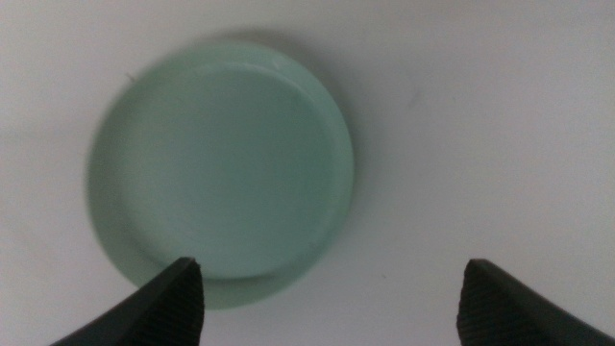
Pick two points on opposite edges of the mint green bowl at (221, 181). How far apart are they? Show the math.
True size ≈ 19.0 cm
Edges: (98, 133), (346, 211)
Size in the image = √((346 − 98)² + (211 − 133)²) = 260 px
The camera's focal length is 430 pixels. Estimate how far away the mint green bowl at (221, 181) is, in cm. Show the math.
Distance from the camera = focal length × true size ÷ size in the image = 430 × 19.0 ÷ 260 = 31.4 cm
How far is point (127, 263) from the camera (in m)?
0.306
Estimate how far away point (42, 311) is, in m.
0.311
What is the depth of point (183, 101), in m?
0.322
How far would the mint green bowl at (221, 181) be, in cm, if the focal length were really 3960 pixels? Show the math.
Distance from the camera = focal length × true size ÷ size in the image = 3960 × 19.0 ÷ 260 = 289.4 cm
